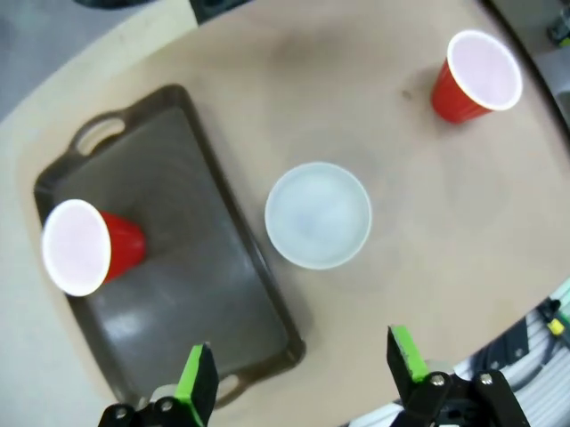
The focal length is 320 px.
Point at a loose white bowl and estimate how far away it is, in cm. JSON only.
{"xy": [318, 214], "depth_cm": 38.4}
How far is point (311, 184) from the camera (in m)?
0.37
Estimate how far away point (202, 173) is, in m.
0.39
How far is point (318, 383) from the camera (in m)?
0.38
